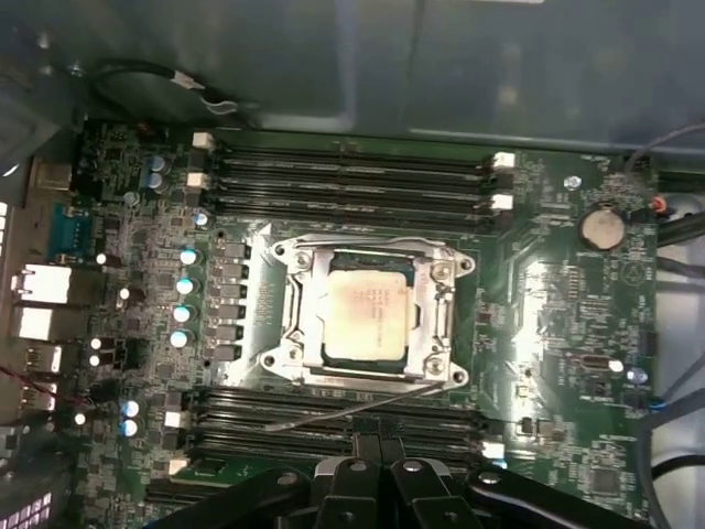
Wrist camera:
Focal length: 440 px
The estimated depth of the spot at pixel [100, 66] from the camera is 7.1 inches.
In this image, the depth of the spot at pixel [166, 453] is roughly 8.7 inches.
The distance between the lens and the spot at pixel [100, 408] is 8.8 inches.
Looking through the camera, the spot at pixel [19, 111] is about 6.6 inches away.
